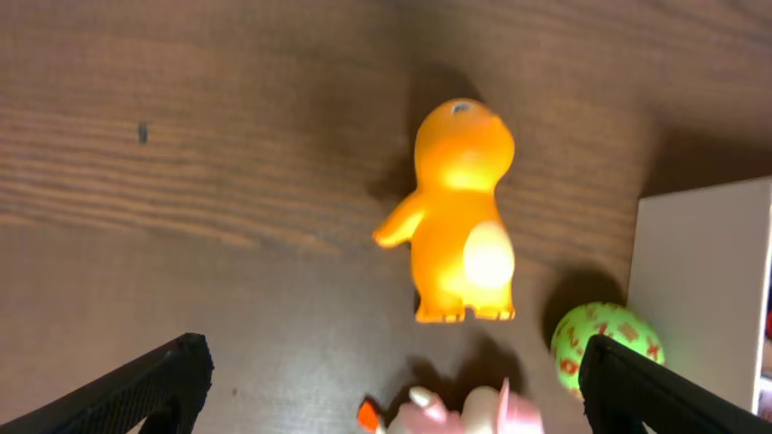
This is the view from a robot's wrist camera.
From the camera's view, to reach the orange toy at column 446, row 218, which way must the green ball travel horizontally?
left
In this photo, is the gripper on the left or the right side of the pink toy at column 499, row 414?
left
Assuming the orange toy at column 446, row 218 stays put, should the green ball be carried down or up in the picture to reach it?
up
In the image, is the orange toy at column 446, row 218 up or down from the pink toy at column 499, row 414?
up
